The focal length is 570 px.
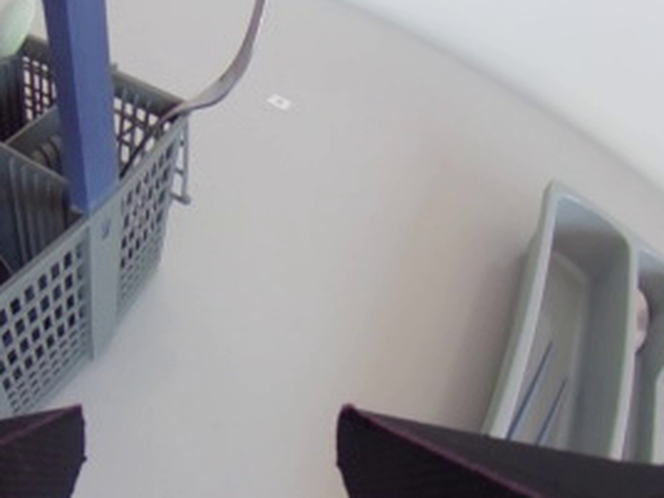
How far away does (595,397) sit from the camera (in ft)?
1.120

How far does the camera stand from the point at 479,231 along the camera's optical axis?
44.7cm

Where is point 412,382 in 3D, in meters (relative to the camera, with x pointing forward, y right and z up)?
(0.334, 0.051, -0.080)

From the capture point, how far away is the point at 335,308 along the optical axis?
1.155 feet

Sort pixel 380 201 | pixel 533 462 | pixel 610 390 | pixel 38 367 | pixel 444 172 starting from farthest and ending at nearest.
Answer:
1. pixel 444 172
2. pixel 380 201
3. pixel 610 390
4. pixel 38 367
5. pixel 533 462

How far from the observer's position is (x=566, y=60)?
0.611 m

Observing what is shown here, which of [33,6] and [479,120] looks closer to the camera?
[33,6]

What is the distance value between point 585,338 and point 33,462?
0.409 m

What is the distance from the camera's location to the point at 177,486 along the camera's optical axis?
0.250m

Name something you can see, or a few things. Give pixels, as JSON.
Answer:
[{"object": "fork", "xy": [244, 58]}]

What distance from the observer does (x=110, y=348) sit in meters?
0.284

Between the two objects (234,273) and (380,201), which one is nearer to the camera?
(234,273)

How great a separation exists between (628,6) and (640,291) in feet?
1.090

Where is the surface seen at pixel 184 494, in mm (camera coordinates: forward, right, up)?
(248, -68, -119)

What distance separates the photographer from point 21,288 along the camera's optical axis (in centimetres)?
17.3

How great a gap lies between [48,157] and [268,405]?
0.563 feet

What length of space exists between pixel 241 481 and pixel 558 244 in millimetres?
319

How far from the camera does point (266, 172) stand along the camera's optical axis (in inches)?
16.21
